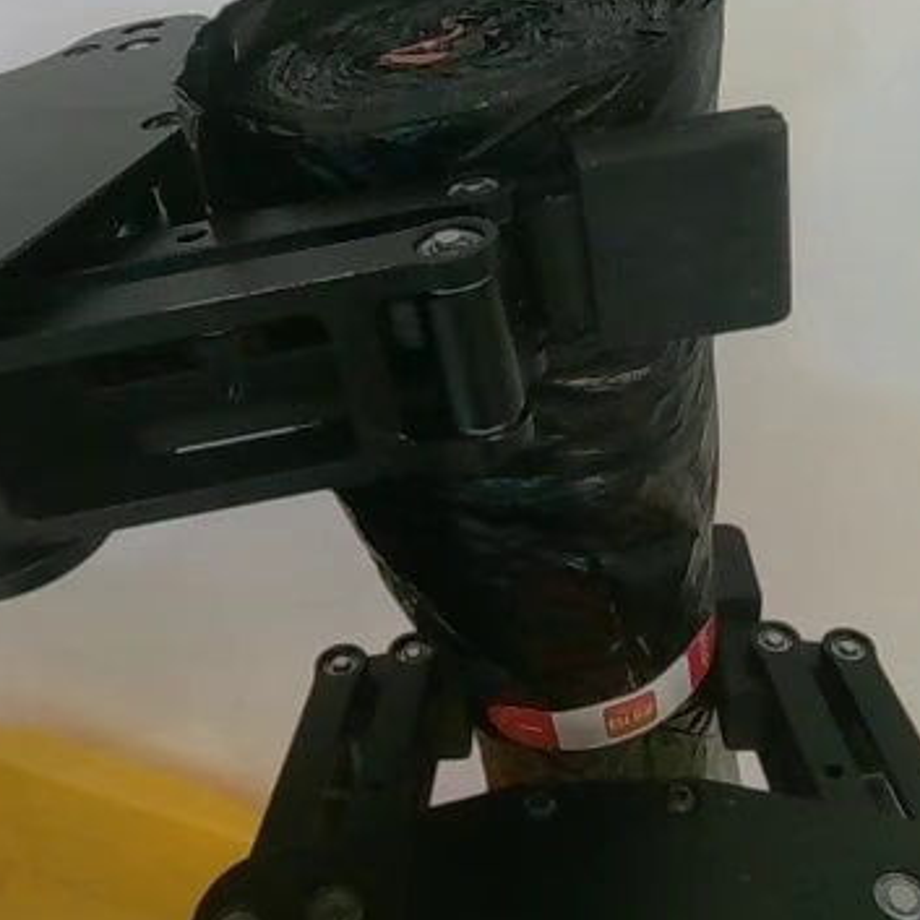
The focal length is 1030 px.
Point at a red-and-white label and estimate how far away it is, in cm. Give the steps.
Pixel: (598, 725)
Edges: (515, 741), (713, 661)
Span in the image = sqrt((713 - 515)^2 + (741 - 661)^2) = 214 px
Actual span ≈ 3.0 cm
Distance from the camera = focal length * actual span / span in the image = 1030 * 3.0 / 214 = 14.4 cm
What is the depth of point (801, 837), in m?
0.104
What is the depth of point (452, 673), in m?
0.142
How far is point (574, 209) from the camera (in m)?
0.093
